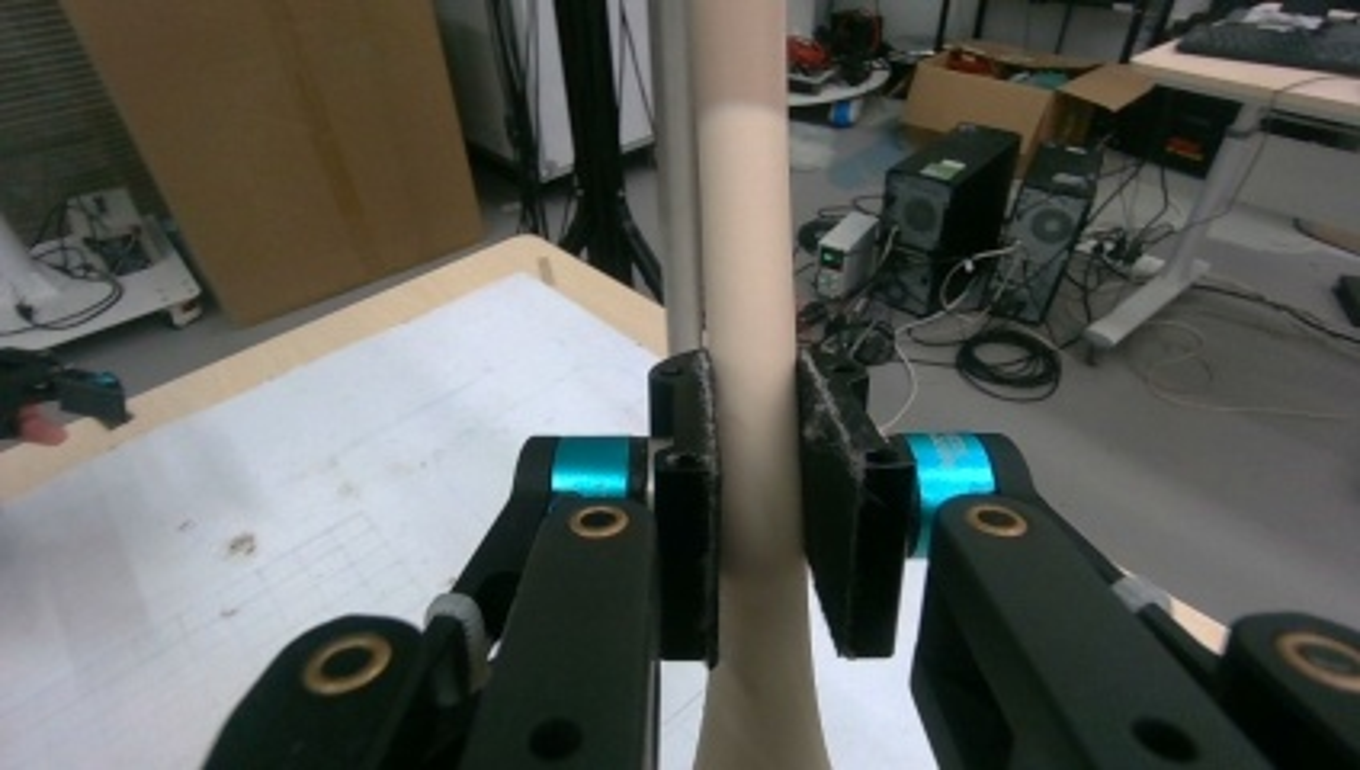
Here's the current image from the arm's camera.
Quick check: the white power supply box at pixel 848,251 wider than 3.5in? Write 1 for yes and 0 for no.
1

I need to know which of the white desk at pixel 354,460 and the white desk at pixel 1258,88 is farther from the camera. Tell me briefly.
The white desk at pixel 1258,88 lies farther out.

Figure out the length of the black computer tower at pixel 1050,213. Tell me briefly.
My estimate is 16.7in.

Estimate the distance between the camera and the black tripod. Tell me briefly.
Somewhere near 61.9in.

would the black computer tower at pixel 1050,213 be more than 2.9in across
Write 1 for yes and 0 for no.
1

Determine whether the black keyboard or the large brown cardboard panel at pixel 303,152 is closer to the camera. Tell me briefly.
The black keyboard, it seems.

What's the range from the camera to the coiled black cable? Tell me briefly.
Close to 62.2in.

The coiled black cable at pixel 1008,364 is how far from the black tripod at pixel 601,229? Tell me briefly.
Estimated: 38.3in.

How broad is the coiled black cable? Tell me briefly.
I'd estimate 8.9in.

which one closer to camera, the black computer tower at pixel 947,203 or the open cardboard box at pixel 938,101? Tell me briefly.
The black computer tower is nearer the lens.

